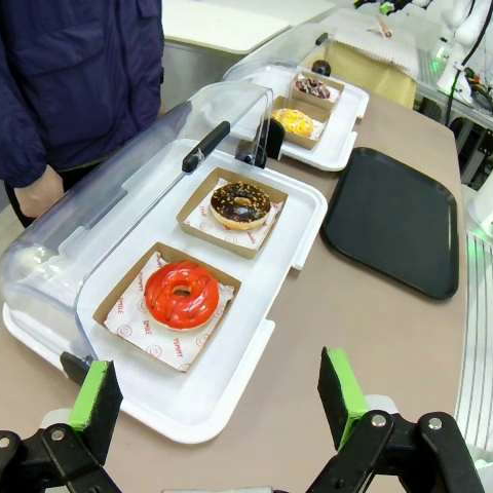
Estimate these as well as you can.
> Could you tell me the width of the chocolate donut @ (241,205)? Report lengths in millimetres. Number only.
94
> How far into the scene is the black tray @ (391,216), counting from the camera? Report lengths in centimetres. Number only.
61.8
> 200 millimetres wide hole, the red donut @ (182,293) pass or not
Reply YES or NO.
YES
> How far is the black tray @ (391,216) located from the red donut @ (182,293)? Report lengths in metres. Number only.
0.427
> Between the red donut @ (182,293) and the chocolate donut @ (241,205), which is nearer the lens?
red donut
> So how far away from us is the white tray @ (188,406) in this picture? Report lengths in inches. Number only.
15.6
